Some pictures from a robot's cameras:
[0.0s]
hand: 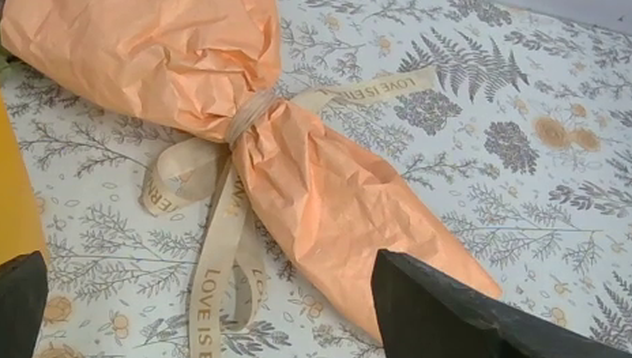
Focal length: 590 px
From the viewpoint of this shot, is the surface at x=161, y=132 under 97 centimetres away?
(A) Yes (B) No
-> A
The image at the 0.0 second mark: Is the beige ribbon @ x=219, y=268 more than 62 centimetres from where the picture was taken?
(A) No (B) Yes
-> A
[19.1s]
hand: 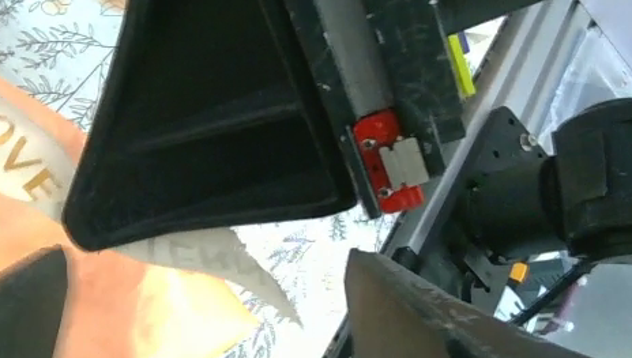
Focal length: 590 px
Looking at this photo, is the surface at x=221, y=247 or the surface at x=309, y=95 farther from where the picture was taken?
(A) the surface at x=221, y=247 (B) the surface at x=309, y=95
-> A
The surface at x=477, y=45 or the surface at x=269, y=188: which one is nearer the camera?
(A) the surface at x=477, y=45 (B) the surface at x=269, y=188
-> B
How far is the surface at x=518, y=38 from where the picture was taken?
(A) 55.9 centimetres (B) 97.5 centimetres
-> A
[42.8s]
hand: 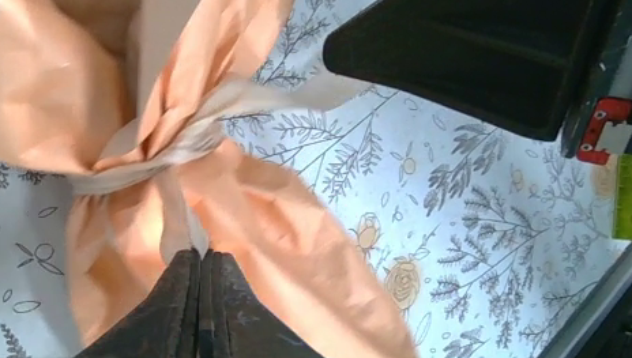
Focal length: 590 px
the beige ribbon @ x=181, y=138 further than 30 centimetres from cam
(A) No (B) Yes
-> A
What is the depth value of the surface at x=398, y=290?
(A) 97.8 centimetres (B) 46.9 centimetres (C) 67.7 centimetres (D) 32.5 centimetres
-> D
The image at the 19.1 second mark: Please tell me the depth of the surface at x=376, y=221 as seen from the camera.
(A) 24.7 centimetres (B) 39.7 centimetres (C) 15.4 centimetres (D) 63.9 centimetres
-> B
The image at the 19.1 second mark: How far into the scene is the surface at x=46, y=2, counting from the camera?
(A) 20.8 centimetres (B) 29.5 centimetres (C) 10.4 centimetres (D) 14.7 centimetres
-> B
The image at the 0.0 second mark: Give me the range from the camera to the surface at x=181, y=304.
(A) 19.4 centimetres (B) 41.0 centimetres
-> B
